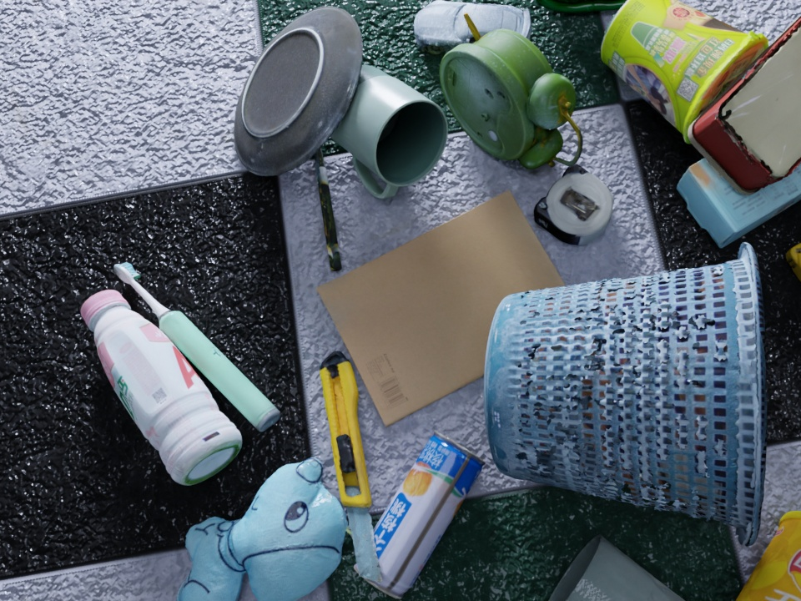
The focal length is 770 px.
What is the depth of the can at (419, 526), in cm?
65.6
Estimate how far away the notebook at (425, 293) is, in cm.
72.2
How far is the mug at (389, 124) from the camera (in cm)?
72.7
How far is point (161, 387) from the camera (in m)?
0.66
